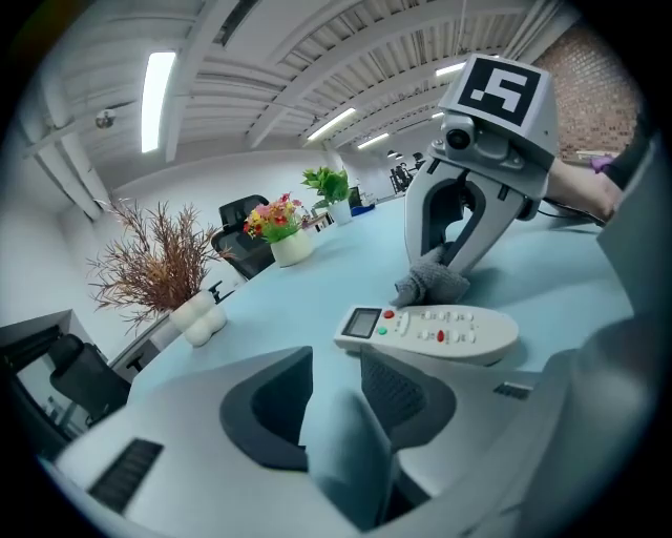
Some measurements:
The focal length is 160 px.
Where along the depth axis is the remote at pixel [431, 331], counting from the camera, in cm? 8.9 cm
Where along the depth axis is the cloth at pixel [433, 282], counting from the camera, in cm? 10.8 cm
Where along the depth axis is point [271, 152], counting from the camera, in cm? 349.7 cm
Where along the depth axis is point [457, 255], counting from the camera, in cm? 10.6 cm
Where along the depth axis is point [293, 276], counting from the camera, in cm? 38.4 cm
